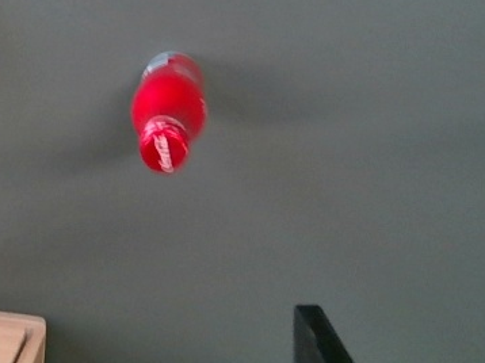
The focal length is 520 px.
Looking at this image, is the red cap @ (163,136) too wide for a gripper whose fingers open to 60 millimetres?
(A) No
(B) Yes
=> A
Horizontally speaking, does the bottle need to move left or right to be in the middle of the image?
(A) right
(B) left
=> A
